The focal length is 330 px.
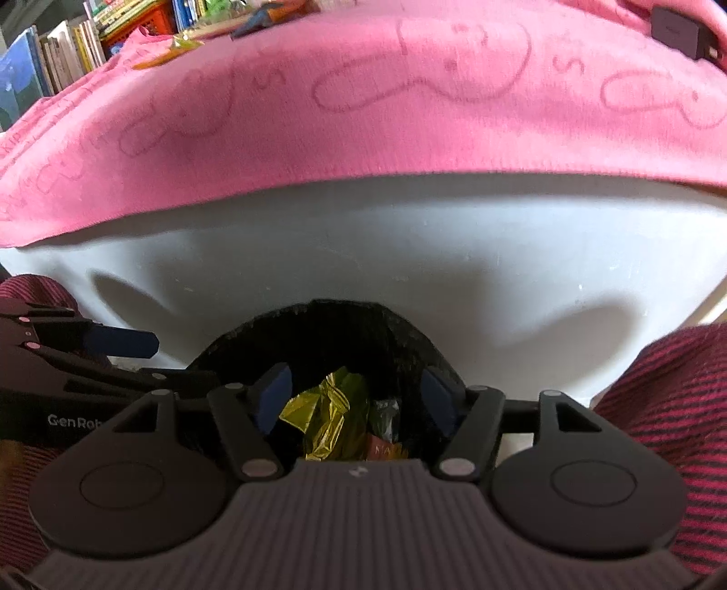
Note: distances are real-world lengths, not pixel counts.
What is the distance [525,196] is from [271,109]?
0.175 metres

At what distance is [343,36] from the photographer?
0.116 meters

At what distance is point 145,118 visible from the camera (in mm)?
146

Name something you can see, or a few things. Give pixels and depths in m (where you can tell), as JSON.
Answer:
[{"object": "small dark box", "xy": [682, 27]}, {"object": "pink cloth", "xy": [363, 113], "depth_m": 0.137}]

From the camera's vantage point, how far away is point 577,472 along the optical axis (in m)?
0.046

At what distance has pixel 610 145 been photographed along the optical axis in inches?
4.72

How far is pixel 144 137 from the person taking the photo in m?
0.154

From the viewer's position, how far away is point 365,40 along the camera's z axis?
11.4cm

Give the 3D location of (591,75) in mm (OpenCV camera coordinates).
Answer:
(101, -93, 100)

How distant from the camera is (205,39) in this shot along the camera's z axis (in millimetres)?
268

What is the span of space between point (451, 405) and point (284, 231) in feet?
0.712

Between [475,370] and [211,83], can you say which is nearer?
[211,83]

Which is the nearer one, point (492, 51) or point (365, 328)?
point (492, 51)

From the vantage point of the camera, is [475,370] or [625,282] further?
[475,370]

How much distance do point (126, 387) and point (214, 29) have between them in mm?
359

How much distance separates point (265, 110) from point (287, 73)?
22 mm

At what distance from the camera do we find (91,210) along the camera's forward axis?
0.654 feet

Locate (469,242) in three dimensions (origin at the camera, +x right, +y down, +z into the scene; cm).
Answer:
(8.5, -3.5, 25.4)
